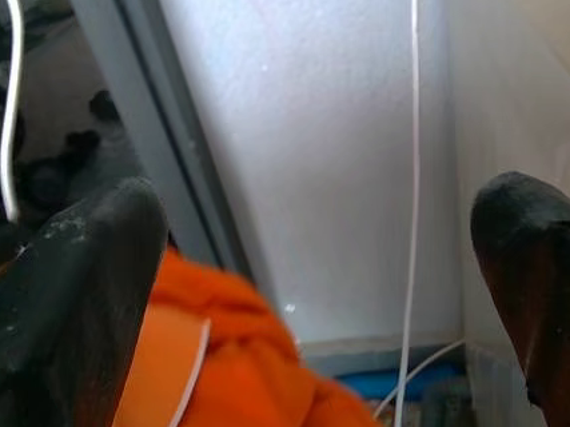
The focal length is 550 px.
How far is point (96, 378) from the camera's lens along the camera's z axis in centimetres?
7.5

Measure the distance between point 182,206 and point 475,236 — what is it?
26.82 inches

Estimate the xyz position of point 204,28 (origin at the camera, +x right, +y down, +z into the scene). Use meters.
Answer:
(-0.098, -0.226, 0.654)

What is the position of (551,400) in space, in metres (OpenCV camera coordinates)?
(0.039, 0.027, 0.080)

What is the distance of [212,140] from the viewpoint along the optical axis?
0.760 meters

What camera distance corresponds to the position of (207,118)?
0.737 meters

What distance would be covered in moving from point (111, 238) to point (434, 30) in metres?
0.613

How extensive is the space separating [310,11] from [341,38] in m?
0.049

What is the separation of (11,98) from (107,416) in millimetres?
368

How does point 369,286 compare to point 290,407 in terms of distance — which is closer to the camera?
point 290,407

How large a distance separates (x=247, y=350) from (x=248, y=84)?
1.672 feet

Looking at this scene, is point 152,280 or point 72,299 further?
point 152,280

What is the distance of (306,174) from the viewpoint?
78.0cm

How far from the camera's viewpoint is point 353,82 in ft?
2.224

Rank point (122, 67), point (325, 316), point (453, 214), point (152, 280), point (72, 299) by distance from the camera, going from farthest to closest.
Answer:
point (325, 316), point (453, 214), point (122, 67), point (152, 280), point (72, 299)

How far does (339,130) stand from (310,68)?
0.096 m

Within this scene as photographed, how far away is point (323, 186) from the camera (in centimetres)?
78.8

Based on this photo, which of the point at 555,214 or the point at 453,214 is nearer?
the point at 555,214

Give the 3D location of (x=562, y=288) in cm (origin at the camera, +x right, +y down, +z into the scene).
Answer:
(3.7, 1.0, 7.3)

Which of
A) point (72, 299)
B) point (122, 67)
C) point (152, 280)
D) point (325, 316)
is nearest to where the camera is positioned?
point (72, 299)

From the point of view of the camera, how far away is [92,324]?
0.234ft

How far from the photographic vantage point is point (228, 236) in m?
0.824

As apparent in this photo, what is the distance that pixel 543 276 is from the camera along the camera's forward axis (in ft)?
0.252
